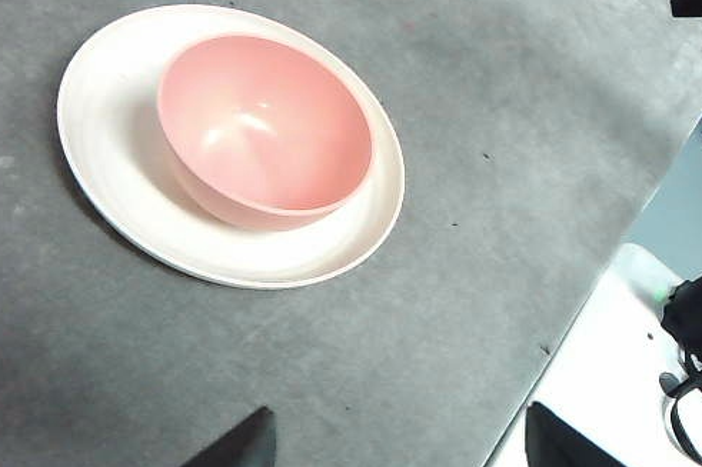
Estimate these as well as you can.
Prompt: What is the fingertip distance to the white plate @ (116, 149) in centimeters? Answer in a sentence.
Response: Distance from the claw tips to the white plate is estimated at 30 centimeters.

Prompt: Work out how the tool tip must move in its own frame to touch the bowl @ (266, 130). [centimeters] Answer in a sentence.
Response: To touch the bowl, the robot must shift its gripper 9 centimeters left, 1 centimeter up and 31 centimeters forward.

